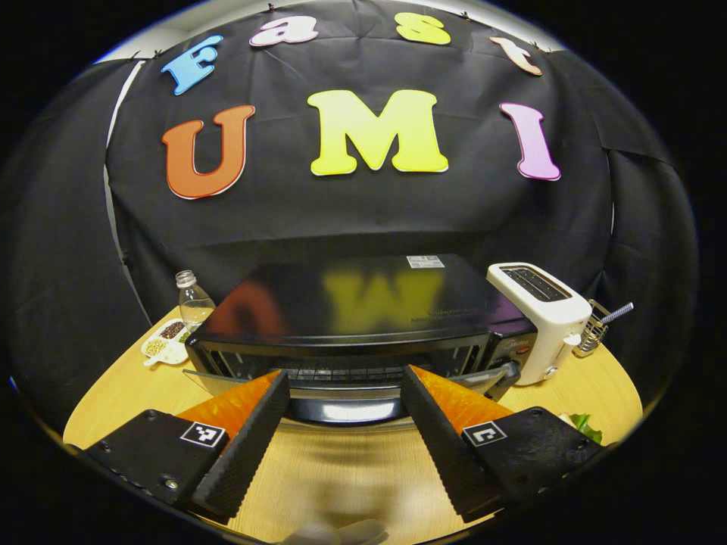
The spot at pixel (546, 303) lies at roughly 0.25 metres from the camera.
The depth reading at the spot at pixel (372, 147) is 0.52 metres.
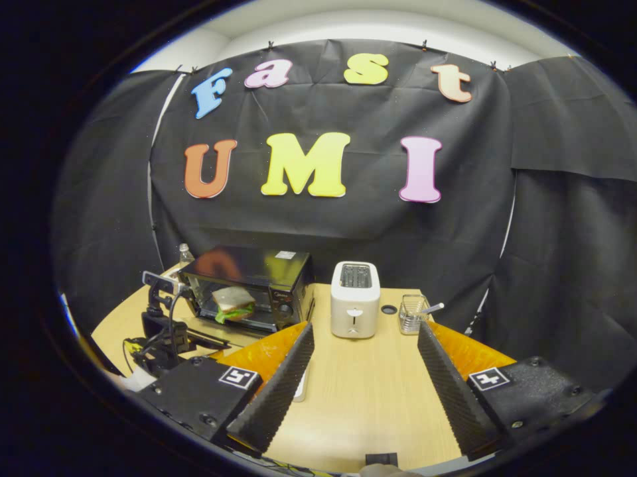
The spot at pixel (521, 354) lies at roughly 0.41 metres from the camera.
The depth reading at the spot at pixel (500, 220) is 0.66 metres.
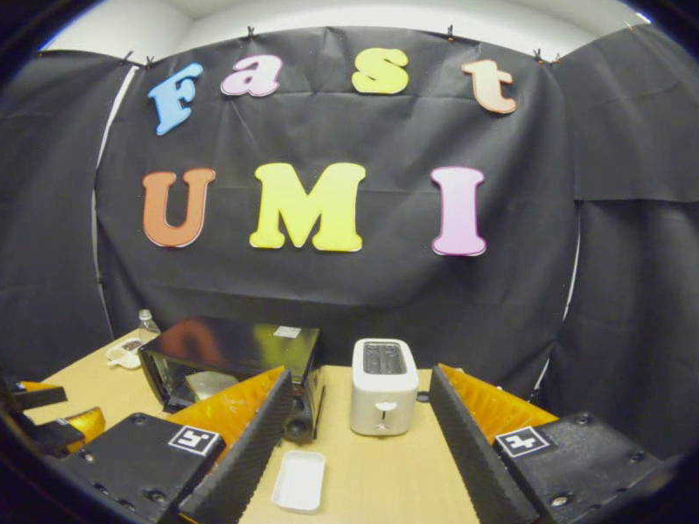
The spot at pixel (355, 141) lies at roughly 0.80 metres from the camera.
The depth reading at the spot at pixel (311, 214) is 0.84 metres.
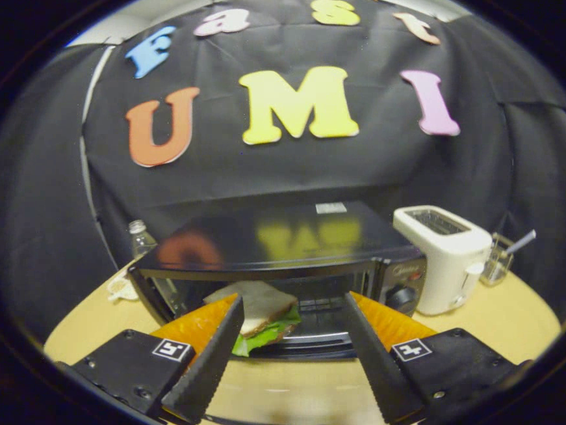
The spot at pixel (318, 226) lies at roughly 0.28 metres from the camera.
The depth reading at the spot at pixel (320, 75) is 0.54 metres.
